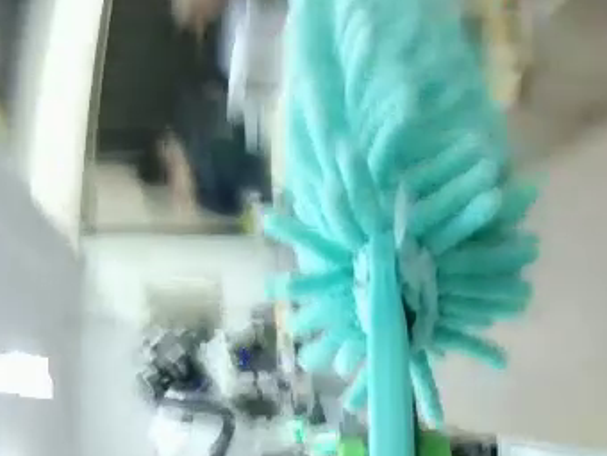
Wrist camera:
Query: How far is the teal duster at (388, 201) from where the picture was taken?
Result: 0.17 m
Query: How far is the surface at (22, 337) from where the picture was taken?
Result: 4.38 m
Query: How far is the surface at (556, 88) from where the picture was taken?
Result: 0.77 m
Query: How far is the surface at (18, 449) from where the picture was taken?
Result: 4.00 m
